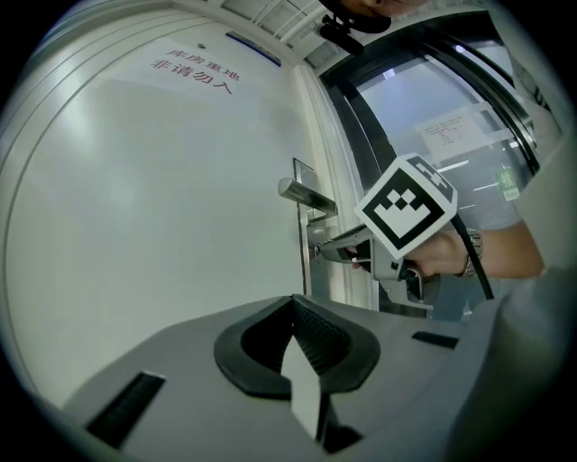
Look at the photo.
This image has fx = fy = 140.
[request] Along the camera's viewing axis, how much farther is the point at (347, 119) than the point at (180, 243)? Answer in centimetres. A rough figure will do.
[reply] 50
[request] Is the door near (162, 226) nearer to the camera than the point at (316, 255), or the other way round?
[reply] door near (162, 226)
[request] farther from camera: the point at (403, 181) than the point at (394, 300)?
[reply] no
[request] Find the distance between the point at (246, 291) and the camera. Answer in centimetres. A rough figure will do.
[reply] 16
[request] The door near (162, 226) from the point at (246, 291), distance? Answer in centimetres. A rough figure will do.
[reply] 12
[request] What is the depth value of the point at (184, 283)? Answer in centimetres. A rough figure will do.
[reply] 11
